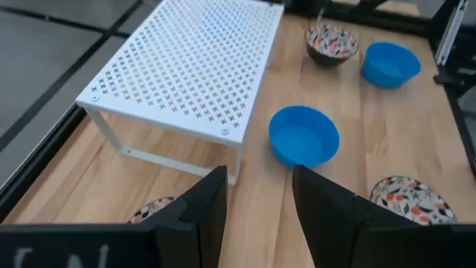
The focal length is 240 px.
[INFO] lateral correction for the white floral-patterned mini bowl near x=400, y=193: right
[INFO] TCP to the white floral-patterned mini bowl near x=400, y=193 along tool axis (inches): 8.9
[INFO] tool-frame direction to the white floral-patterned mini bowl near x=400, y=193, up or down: down
